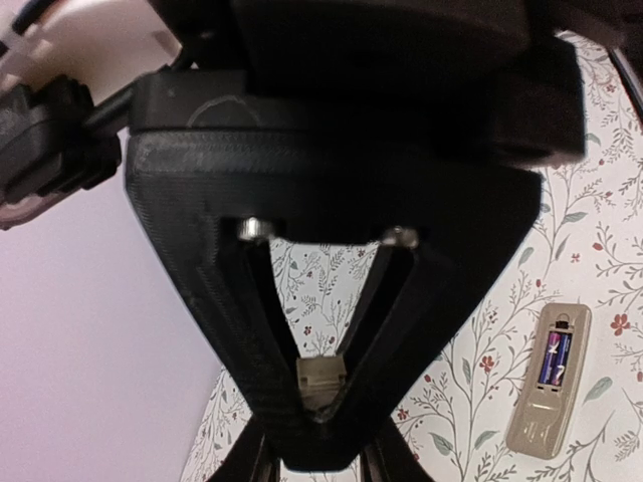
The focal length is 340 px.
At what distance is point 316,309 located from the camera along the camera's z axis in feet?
1.71

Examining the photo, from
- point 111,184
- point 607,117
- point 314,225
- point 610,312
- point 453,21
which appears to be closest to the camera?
point 453,21

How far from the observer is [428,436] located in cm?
28.5

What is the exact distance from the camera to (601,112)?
297 millimetres

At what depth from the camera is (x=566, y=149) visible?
0.03 m

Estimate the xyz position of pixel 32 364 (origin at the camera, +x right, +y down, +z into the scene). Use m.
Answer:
(-0.493, 0.220, 0.421)

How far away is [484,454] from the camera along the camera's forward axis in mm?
236

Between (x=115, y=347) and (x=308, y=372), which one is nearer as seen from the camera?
(x=308, y=372)

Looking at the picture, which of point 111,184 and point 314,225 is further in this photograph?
point 111,184

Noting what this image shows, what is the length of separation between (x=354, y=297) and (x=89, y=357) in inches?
18.78

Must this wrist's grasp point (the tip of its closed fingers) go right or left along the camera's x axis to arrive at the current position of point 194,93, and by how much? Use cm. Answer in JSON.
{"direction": "left", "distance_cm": 1.8}

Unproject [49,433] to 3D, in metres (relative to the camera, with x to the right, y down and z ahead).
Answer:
(-0.476, 0.349, 0.407)

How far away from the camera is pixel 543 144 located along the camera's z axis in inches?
1.33

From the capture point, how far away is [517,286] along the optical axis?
11.82 inches

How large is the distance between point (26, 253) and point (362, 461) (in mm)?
649

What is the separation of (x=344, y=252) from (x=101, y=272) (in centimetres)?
43.7

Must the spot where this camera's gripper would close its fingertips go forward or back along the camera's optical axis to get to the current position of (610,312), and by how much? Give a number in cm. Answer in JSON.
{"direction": "forward", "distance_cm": 12.1}

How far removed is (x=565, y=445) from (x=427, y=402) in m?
0.15

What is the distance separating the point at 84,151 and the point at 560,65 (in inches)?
3.62

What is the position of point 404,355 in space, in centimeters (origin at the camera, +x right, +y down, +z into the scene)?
(1.7, 2.3, 6.3)

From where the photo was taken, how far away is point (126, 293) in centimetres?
56.1

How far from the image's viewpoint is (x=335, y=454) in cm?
7.0

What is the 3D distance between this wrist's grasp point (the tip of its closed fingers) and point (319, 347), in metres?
0.39

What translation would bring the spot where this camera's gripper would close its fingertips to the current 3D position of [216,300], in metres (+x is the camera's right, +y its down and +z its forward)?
(-0.017, -0.041, -0.038)

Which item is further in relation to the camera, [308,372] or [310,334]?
[310,334]

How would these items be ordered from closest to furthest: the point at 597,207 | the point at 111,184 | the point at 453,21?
the point at 453,21 → the point at 597,207 → the point at 111,184
